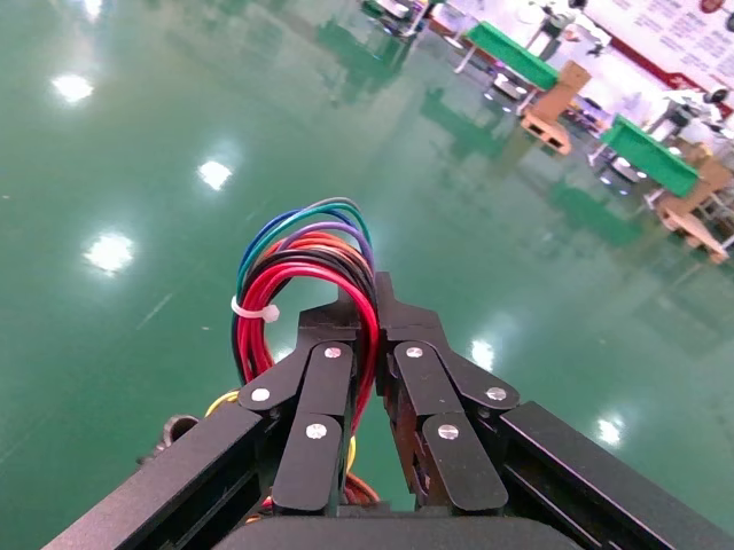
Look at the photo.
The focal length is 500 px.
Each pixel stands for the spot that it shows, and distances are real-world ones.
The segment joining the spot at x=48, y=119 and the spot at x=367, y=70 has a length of 1.8 meters.
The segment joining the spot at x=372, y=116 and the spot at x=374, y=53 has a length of 0.9 meters.
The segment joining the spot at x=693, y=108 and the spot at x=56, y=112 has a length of 3.6 meters.
